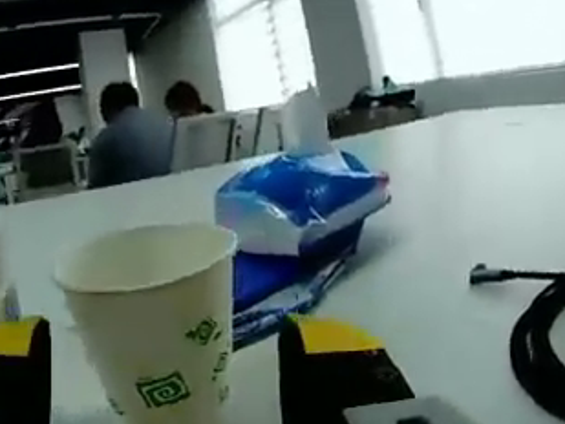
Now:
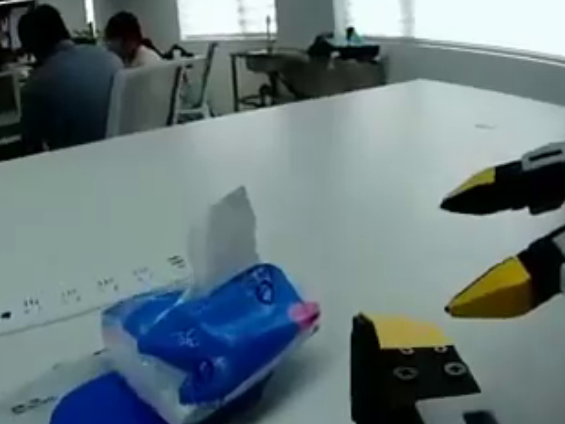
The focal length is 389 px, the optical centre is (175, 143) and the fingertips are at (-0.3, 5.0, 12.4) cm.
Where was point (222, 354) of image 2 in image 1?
[323, 183]
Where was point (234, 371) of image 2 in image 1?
[334, 199]
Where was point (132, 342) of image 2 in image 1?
[247, 194]
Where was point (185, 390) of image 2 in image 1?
[296, 218]
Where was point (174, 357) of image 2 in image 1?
[285, 194]
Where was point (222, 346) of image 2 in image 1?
[322, 176]
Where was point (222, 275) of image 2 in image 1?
[308, 147]
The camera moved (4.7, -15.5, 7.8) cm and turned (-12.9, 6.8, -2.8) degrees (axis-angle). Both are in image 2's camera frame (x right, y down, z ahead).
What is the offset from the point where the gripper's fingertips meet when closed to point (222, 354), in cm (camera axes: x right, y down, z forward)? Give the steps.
Match in image 1: (323, 183)
Lens distortion: too large to triangulate
Depth ≈ 20.6 cm
Right of the camera ≈ 2.8 cm
Down from the camera ≈ 12.6 cm
From the fingertips = (right, down, depth) - fingertips = (2.8, 12.6, 20.6) - (-0.3, 5.0, 12.4) = (3.1, 7.6, 8.2) cm
Between the fingers? no
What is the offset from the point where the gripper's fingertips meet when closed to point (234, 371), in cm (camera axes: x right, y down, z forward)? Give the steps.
Match in image 1: (334, 199)
Lens distortion: too large to triangulate
Depth ≈ 20.4 cm
Right of the camera ≈ 3.6 cm
Down from the camera ≈ 13.9 cm
From the fingertips = (right, down, depth) - fingertips = (3.6, 13.9, 20.4) - (-0.3, 5.0, 12.4) = (3.9, 8.9, 8.0) cm
Between the fingers? no
